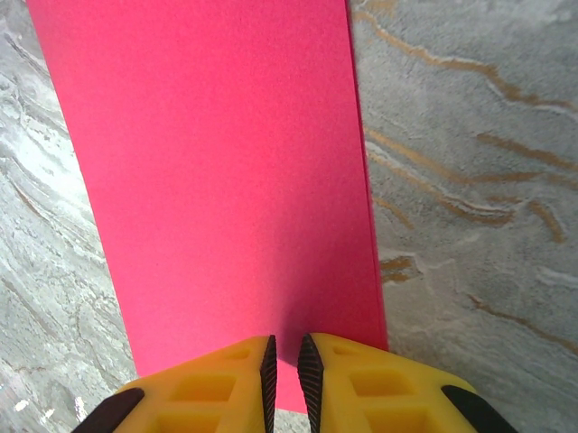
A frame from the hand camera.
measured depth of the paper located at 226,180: 9 cm.
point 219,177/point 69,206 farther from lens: Point 69,206.
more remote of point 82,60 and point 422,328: Point 82,60.
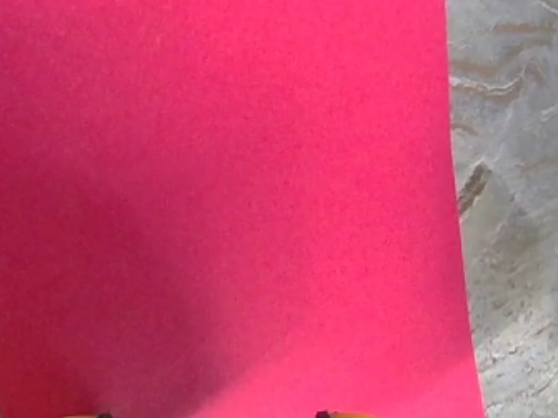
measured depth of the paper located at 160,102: 9 cm.
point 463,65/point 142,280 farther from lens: Point 463,65.
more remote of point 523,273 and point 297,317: Point 523,273.
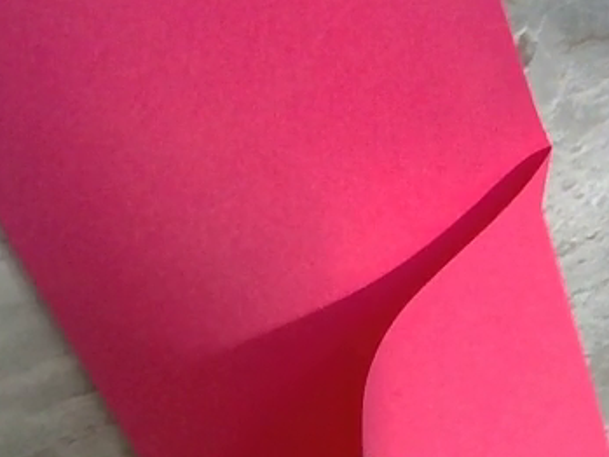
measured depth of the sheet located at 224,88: 10 cm.
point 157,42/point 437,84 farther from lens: Point 437,84.
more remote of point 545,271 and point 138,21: Point 545,271.
